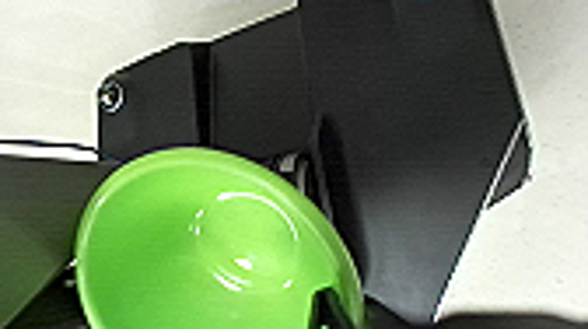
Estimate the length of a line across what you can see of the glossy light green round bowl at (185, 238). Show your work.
Actual span ≈ 12.4 cm
Endpoints: (78, 238), (337, 238)
Apparent span = 337 − 78 = 259 px
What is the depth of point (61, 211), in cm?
13.9
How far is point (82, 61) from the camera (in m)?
0.997
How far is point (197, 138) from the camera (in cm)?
49.3
